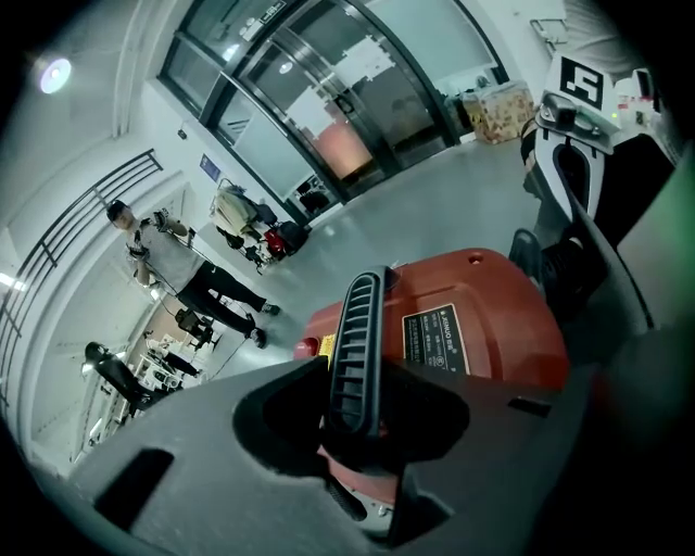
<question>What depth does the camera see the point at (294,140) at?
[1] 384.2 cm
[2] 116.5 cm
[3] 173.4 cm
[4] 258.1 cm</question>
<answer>3</answer>
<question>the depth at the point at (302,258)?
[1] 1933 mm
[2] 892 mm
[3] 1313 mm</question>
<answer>1</answer>
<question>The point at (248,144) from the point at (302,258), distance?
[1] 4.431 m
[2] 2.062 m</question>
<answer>2</answer>
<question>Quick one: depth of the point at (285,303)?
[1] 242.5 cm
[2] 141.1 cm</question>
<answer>2</answer>
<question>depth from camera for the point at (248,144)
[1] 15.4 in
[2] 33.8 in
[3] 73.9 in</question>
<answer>3</answer>
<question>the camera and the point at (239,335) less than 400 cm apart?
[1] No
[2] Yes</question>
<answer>2</answer>
